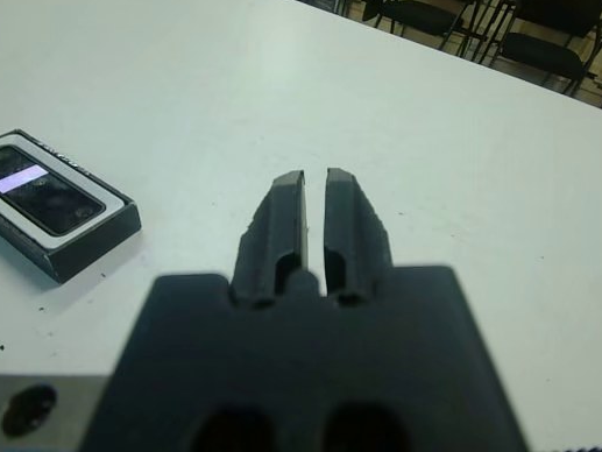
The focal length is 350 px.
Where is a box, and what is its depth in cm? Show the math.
Pixel: (0, 202)
Edges: (4, 237), (68, 160)
Size in the image = sqrt((68 - 4)**2 + (237 - 160)**2) = 100 px
Real size ~ 5.3 cm
Distance from the camera = focal length * real size / size in the image = 350 * 5.3 / 100 = 18.6 cm
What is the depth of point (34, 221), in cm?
17.1
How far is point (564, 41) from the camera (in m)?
1.984
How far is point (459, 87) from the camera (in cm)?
44.9
